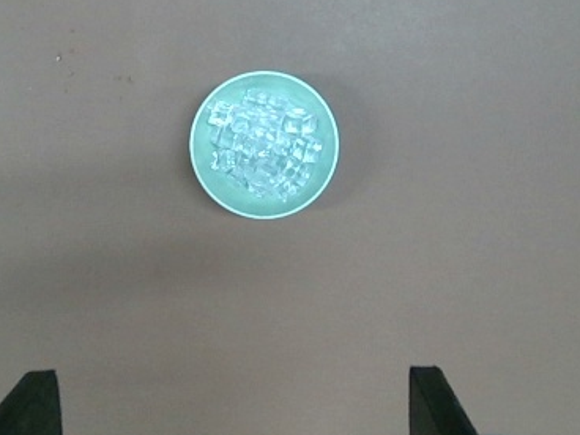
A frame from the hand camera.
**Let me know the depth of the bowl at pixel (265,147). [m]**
0.573 metres.

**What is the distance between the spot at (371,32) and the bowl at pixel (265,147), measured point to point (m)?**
0.151 metres.

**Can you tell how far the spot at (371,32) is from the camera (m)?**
0.577 metres.

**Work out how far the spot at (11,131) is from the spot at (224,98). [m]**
0.218 metres.

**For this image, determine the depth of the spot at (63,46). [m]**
0.571 metres.

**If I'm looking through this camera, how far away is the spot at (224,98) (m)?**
0.558 metres.

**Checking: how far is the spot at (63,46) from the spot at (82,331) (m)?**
0.291 metres.

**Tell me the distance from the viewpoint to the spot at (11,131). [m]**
0.589 metres.

